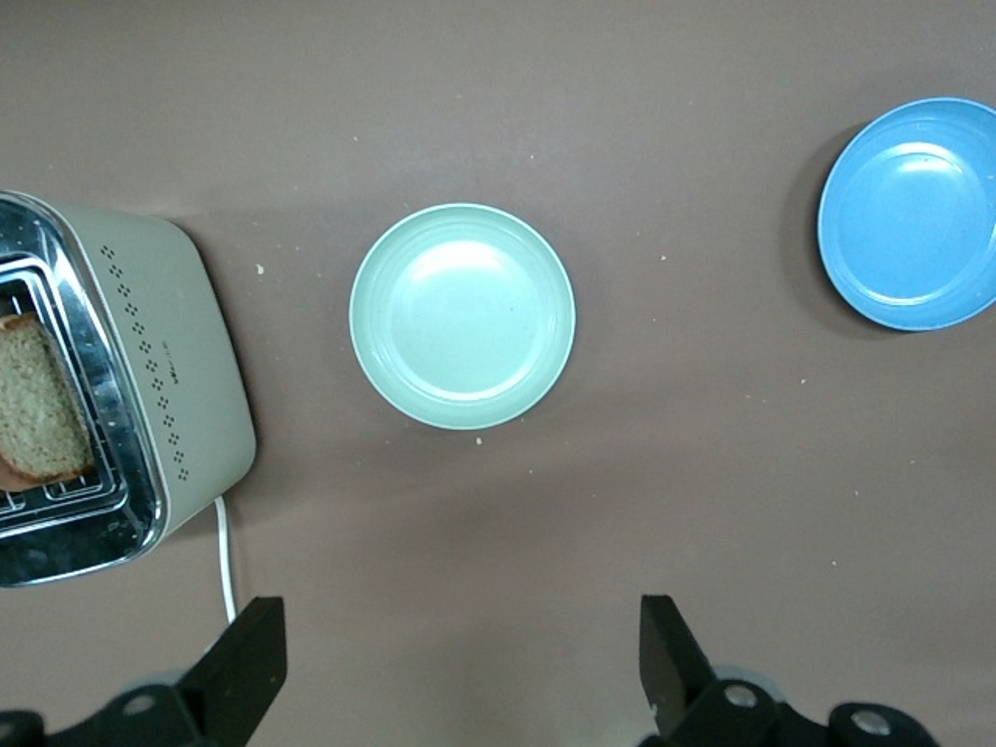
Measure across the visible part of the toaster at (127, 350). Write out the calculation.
True size ~ 24.9 cm
Opposite edges: (127, 215), (127, 561)
Apparent size = 561 - 215 = 346 px
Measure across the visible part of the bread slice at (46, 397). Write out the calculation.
True size ~ 9.6 cm
Opposite edges: (46, 330), (46, 483)
Apparent size = 483 - 330 = 153 px
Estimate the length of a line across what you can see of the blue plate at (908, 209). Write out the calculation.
True size ~ 19.2 cm
Opposite edges: (907, 105), (907, 329)
Apparent size = 329 - 105 = 224 px
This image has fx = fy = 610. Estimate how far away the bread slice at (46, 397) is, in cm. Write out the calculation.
Depth = focal length * true size / apparent size = 610 * 9.6 / 153 = 38.3 cm
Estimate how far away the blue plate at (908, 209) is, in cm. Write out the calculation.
Depth = focal length * true size / apparent size = 610 * 19.2 / 224 = 52.3 cm
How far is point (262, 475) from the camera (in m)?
0.573
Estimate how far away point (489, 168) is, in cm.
53.0
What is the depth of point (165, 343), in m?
0.432
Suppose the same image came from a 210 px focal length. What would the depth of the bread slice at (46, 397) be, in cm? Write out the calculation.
Depth = focal length * true size / apparent size = 210 * 9.6 / 153 = 13.2 cm
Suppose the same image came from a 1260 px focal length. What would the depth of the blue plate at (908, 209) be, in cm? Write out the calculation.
Depth = focal length * true size / apparent size = 1260 * 19.2 / 224 = 108.0 cm
